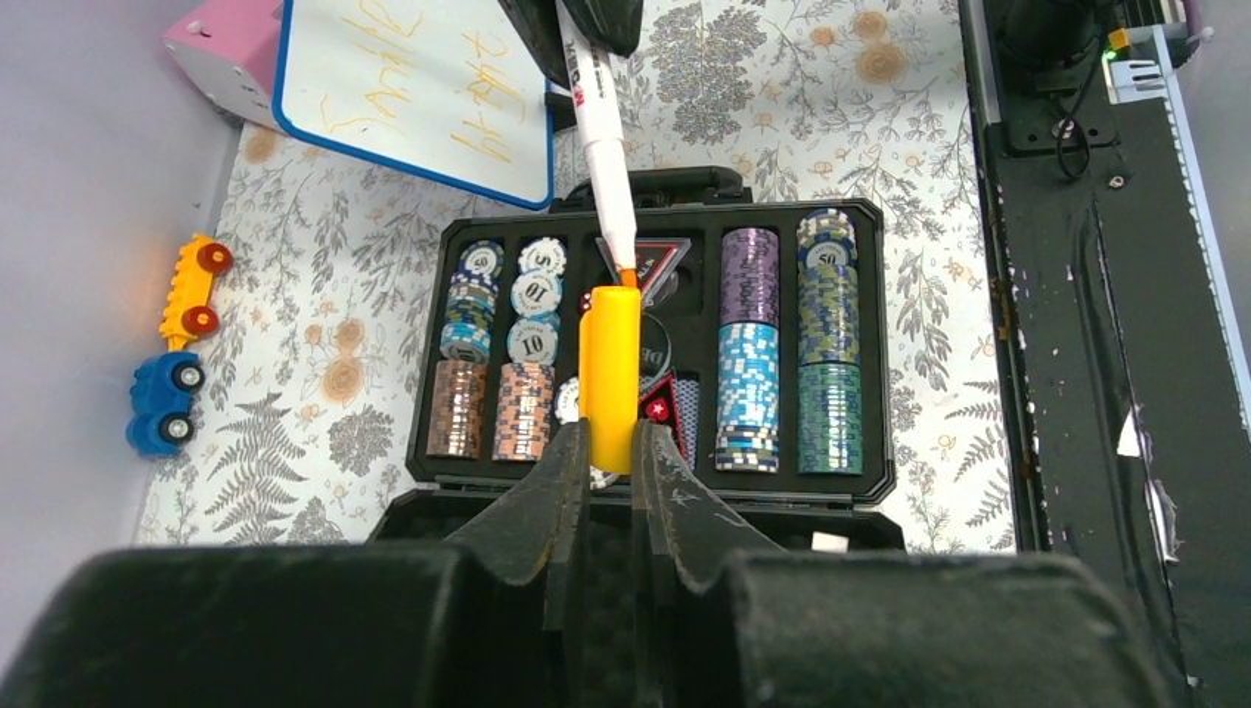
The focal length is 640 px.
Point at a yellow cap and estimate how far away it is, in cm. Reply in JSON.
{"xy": [610, 325], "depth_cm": 14.0}
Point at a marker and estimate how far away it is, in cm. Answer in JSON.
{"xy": [587, 62], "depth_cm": 14.4}
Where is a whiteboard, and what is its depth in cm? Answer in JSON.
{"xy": [410, 84], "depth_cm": 47.3}
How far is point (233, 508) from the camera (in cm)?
54.2
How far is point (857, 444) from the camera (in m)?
0.388
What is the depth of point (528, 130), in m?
0.533
